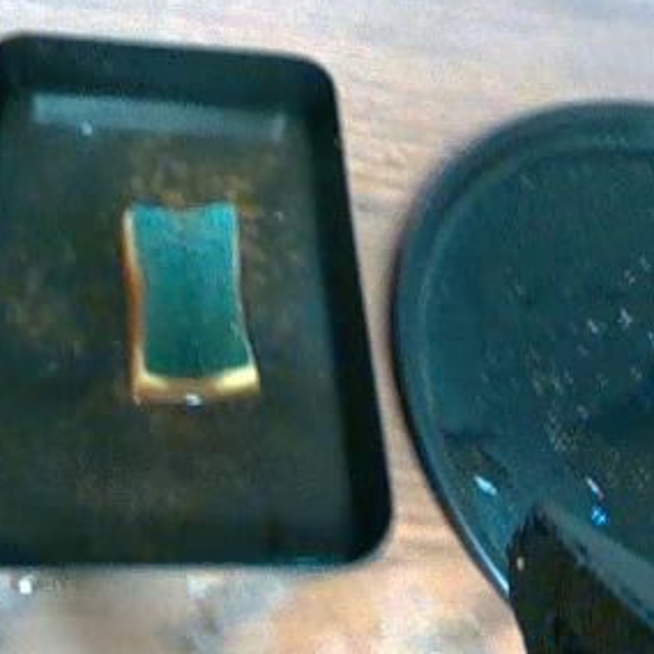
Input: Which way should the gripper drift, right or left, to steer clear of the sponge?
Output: Right.
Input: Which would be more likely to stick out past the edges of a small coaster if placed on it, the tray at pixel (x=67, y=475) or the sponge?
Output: The tray.
